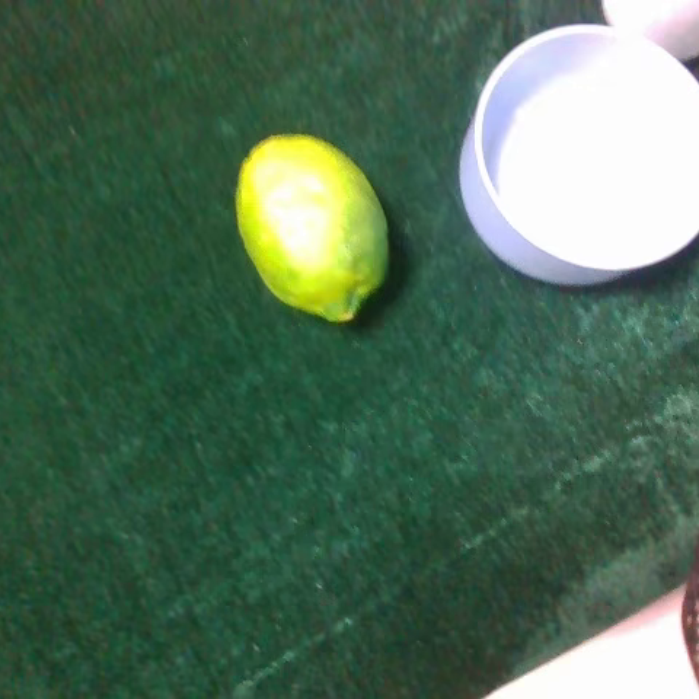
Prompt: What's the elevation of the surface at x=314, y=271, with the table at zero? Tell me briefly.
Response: It's 2.0 inches up.

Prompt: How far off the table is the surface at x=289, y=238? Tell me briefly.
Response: Its height is 2.1 inches.

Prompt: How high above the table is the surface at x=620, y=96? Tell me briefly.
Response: Its height is 0.6 inches.

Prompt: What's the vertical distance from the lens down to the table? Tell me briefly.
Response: The camera is at 16.1 inches.

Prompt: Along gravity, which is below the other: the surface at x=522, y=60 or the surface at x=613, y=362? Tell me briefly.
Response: It's the surface at x=613, y=362.

